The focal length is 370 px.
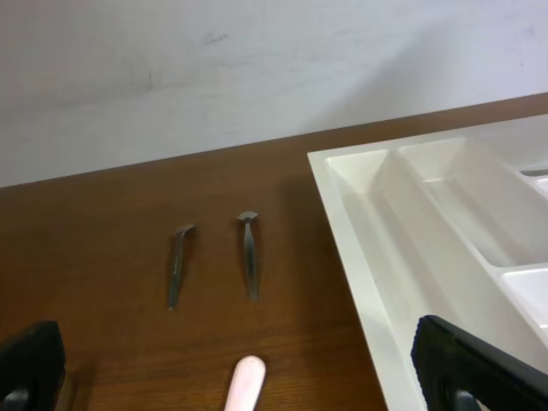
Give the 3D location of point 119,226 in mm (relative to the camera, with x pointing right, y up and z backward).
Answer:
(-196, -27, -453)

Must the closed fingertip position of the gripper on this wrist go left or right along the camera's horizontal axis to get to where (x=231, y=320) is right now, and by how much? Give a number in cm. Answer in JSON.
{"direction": "left", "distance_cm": 2.7}

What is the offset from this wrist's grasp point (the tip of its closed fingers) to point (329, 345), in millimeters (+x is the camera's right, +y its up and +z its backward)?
(50, -69, -183)

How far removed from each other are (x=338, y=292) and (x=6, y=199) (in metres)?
0.562

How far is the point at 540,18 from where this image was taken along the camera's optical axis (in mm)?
560

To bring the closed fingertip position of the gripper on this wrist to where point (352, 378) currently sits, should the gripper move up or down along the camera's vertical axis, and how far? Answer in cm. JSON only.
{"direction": "down", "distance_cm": 8.3}

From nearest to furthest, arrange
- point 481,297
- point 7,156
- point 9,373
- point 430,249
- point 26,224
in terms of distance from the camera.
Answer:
point 9,373
point 481,297
point 430,249
point 26,224
point 7,156

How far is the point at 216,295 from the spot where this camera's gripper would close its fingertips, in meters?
0.249

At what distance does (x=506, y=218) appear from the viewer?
0.359 metres

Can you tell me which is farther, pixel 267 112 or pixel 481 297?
pixel 267 112

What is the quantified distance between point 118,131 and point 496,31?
0.592 m

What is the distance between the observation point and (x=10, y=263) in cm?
41.7

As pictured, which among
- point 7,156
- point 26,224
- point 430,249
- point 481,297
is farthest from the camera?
point 7,156

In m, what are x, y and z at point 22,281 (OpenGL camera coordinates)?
(-0.279, -0.084, -0.385)

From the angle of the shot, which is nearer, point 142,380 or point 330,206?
point 142,380

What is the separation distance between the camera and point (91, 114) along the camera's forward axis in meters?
0.570

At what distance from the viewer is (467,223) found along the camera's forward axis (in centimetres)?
37.6

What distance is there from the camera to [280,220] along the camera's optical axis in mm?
419

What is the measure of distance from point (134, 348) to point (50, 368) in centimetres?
23.2

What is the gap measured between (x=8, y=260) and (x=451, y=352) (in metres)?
0.498

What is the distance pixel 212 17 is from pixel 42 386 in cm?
53.6

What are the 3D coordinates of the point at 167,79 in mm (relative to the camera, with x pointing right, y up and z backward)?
(-164, 193, -554)

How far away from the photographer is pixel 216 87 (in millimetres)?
567

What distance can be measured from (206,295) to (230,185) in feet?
0.651

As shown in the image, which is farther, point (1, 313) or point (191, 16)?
point (191, 16)

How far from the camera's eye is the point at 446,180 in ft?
1.443

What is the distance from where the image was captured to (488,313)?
25.3cm
